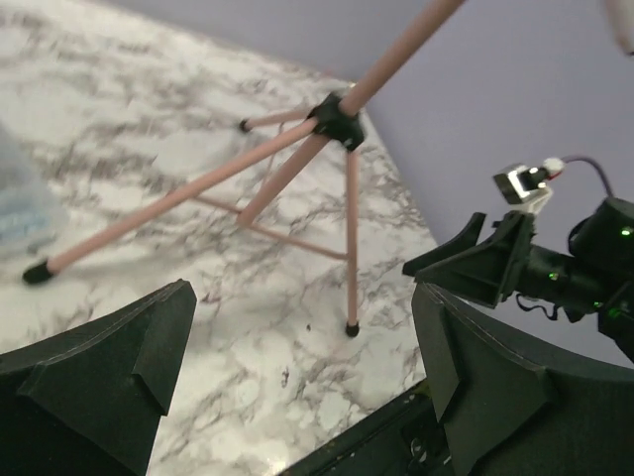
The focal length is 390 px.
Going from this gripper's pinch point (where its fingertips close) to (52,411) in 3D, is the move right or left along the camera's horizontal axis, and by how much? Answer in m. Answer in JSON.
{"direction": "left", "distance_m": 0.043}

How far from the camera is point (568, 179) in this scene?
0.724 meters

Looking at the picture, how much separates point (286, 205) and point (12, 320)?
390 millimetres

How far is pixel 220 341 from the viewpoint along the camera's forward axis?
0.453 metres

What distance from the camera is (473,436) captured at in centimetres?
9.6

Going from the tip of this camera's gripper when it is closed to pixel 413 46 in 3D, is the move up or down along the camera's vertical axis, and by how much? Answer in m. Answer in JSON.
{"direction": "up", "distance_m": 0.179}

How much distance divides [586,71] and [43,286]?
878 mm

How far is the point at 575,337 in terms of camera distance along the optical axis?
29.23 inches

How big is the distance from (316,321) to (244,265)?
0.131 m

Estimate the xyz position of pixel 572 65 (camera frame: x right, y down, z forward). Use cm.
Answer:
(46.0, -32.3, 70.0)

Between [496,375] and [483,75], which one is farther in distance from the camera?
[483,75]

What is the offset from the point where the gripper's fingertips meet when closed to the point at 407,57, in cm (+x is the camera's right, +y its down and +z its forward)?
(8.0, -17.4, 17.3)

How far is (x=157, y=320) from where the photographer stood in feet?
0.383

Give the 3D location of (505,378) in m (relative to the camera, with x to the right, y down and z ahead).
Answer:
(0.038, 0.028, 0.079)

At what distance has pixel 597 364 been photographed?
2.91 inches

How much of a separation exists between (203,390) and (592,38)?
837 mm

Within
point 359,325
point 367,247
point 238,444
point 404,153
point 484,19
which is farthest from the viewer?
point 404,153

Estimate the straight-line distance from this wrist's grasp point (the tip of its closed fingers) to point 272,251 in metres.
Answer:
0.426

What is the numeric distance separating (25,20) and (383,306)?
2.140 feet

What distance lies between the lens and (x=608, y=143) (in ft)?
2.204

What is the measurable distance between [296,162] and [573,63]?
62.0 cm

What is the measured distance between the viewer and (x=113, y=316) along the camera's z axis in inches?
4.11

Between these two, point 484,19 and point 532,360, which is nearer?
point 532,360

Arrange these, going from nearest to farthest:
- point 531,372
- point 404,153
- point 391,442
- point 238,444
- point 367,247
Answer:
point 531,372 < point 238,444 < point 391,442 < point 367,247 < point 404,153

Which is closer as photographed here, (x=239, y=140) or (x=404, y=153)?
(x=239, y=140)

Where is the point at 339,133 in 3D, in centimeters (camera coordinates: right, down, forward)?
(1.8, -10.4, 37.1)

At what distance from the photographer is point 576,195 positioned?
716 mm
